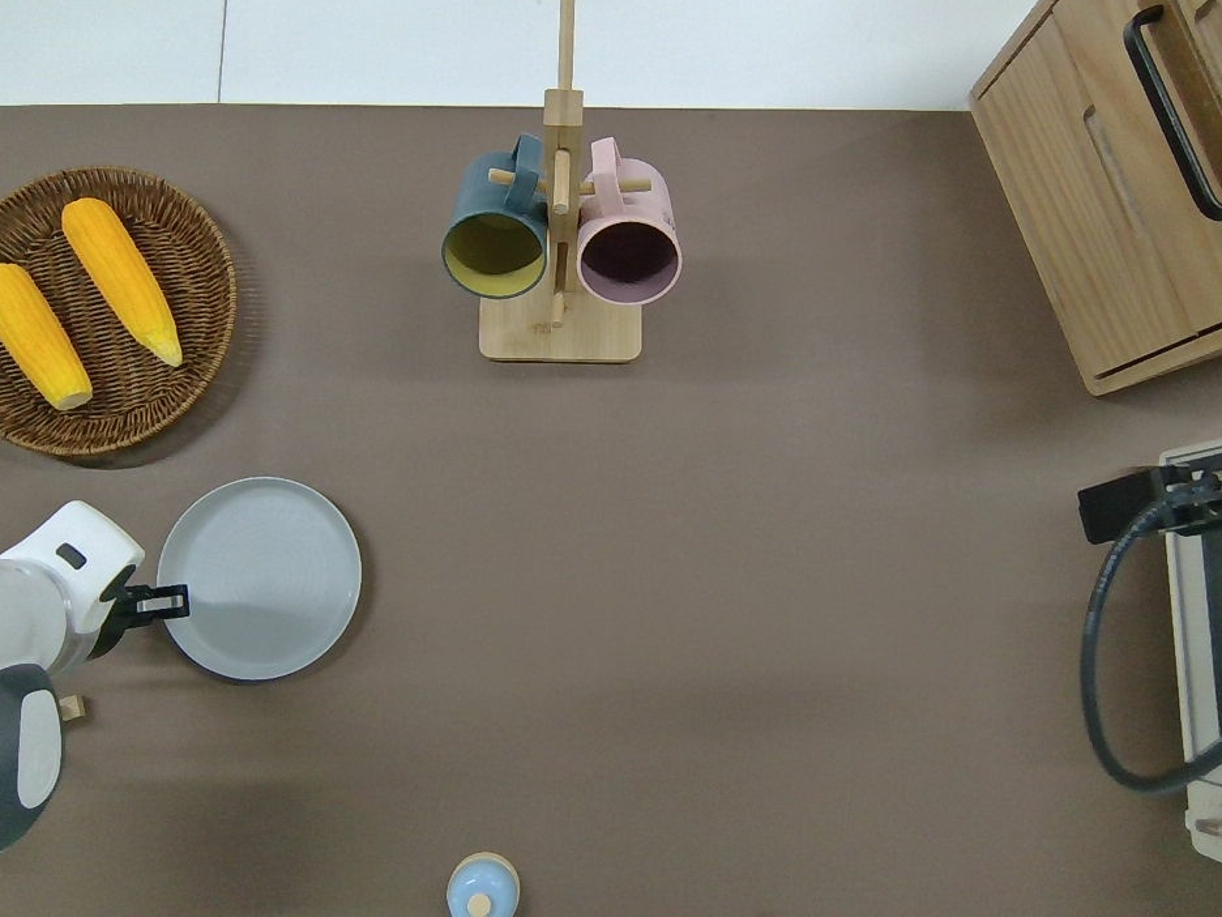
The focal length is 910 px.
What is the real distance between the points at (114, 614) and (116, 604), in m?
0.010
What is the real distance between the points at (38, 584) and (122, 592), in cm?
10.7
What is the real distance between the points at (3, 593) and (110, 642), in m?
0.149
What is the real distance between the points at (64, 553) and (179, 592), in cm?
12.4
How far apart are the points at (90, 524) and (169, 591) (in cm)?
12.9
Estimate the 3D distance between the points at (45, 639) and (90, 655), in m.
0.091
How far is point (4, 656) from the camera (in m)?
0.548
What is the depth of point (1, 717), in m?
0.526
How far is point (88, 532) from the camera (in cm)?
64.0
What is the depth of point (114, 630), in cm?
69.1
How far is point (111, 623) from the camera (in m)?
0.685
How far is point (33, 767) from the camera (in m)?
0.547
